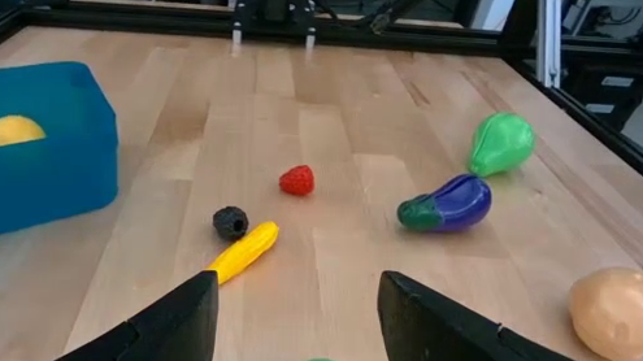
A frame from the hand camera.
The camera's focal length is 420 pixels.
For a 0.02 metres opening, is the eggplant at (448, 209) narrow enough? No.
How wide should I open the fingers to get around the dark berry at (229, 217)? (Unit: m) About 0.023 metres.
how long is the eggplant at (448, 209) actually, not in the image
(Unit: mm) 66 millimetres, roughly.
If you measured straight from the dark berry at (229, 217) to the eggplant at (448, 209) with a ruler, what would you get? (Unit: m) Around 0.153 metres, point to point.
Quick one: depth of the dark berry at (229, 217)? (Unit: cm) 27.9 centimetres, roughly.
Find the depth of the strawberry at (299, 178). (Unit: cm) 32.4 centimetres from the camera.
